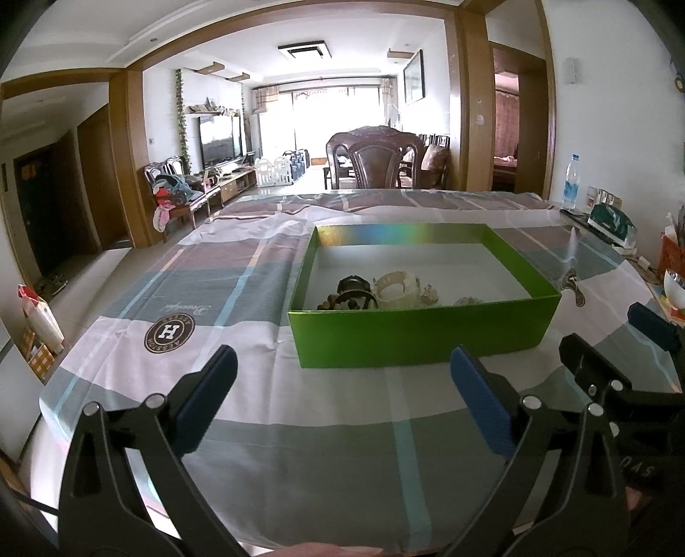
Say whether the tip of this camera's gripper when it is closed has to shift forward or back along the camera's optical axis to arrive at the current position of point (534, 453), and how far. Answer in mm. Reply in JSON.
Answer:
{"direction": "back", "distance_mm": 90}

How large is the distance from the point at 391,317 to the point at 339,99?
6133 mm

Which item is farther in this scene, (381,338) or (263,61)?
(263,61)

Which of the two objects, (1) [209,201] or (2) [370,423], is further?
(1) [209,201]

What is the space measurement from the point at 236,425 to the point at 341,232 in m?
0.295

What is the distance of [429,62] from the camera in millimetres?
2631

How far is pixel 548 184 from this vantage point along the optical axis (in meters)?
1.031

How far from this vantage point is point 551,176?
993 mm

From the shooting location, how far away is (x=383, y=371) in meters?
0.245

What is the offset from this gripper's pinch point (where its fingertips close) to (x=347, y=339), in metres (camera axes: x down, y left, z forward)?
(0.024, -0.004, 0.094)

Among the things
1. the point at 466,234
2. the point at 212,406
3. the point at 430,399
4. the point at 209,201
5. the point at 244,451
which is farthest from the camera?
the point at 209,201

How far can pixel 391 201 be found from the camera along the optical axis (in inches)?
29.16

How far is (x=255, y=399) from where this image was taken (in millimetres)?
218

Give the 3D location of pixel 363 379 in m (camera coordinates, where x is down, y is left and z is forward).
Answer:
(0.103, -0.020, 0.237)

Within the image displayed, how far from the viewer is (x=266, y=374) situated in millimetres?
245

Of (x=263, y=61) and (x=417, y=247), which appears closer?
(x=417, y=247)

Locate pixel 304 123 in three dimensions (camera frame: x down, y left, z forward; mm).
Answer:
(-3311, 863, 5197)

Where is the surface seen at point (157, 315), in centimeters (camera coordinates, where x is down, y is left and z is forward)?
(6.7, 28.3, 32.4)

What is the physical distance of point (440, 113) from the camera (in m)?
2.606

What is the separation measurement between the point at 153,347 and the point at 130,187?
10.622 feet

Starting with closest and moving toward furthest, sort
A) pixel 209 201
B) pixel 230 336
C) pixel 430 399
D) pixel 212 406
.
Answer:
pixel 212 406, pixel 430 399, pixel 230 336, pixel 209 201

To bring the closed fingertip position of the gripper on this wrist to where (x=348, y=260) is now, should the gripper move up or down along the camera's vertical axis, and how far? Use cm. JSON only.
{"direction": "up", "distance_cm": 5.2}

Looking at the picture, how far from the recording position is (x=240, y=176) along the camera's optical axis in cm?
411.3

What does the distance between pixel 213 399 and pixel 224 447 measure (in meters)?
0.147

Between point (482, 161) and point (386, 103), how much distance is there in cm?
401.3

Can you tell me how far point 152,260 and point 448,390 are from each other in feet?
9.815

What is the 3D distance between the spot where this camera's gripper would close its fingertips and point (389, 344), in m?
0.110
